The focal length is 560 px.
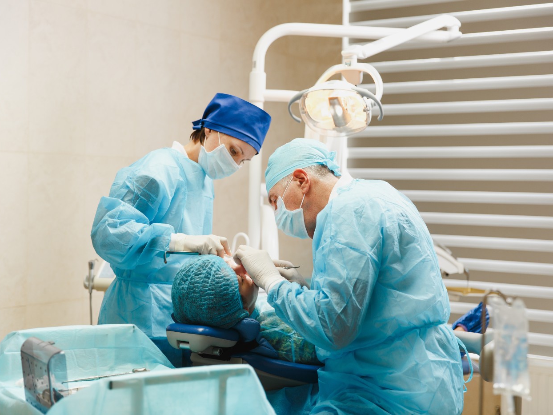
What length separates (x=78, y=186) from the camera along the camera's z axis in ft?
10.4

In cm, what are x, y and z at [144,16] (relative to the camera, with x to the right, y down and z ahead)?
(-83, -120, 348)

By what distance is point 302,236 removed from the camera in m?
1.98

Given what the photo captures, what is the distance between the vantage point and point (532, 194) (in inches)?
132

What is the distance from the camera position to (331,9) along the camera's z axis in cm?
455

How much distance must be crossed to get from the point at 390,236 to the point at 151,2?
2.64m

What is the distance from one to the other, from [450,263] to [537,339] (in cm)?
77

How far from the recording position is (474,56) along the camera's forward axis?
3.49 m

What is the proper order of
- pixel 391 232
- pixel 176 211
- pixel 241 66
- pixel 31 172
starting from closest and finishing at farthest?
pixel 391 232, pixel 176 211, pixel 31 172, pixel 241 66

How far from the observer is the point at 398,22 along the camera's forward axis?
372cm

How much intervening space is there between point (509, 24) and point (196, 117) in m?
2.18

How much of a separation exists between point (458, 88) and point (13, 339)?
2913mm

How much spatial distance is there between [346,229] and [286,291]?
260mm

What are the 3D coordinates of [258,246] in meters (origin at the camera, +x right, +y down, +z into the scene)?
(-0.09, 0.21, 3.00)

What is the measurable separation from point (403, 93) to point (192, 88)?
57.6 inches

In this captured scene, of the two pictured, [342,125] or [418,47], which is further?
[418,47]

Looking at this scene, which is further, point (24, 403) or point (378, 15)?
point (378, 15)

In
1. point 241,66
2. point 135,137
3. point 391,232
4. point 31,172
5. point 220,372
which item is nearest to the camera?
point 220,372

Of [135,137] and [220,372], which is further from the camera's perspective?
[135,137]

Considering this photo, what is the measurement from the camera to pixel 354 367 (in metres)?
1.58

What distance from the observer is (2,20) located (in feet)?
9.07

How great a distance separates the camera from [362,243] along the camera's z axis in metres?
1.51

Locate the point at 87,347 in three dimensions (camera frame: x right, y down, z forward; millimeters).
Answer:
(-560, 416, 1651)
